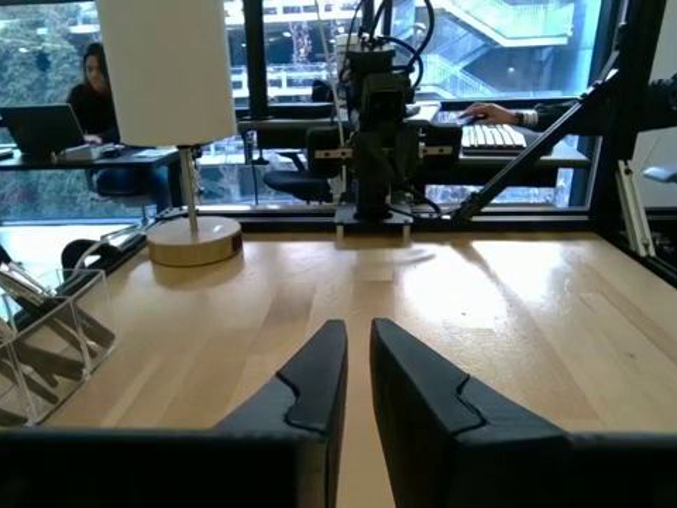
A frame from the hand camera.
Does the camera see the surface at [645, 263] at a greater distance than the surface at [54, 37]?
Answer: nope
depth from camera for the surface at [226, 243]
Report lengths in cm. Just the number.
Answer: 65.0
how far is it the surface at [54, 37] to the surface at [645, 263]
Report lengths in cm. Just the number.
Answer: 342.5
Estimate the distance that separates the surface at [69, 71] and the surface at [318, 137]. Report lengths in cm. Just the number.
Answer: 308.1
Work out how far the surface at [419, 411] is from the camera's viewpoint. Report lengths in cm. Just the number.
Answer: 7.4
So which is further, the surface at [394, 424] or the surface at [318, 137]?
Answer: surface at [318, 137]
